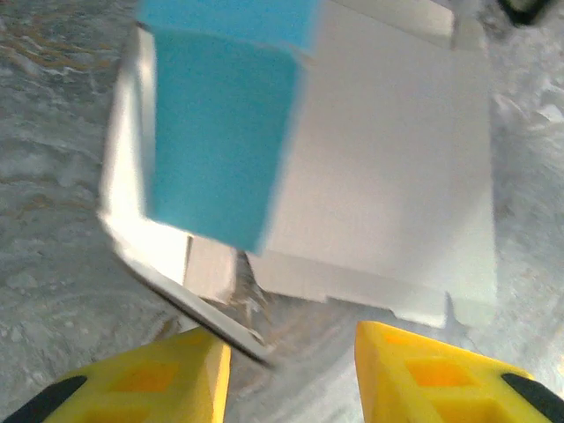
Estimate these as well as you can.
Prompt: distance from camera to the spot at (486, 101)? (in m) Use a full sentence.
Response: The camera is separated from the spot at (486, 101) by 0.290 m.

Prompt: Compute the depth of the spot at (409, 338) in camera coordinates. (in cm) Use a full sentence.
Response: Measured from the camera, the spot at (409, 338) is 7.8 cm away.

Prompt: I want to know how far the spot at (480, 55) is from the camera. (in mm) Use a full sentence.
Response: In this image, the depth of the spot at (480, 55) is roughly 304 mm.

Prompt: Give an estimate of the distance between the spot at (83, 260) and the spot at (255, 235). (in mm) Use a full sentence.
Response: The 3D distance between the spot at (83, 260) and the spot at (255, 235) comes to 124 mm.

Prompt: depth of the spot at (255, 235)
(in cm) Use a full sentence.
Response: Seen from the camera, the spot at (255, 235) lies at a depth of 6.3 cm.

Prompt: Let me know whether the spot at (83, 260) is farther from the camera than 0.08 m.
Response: yep

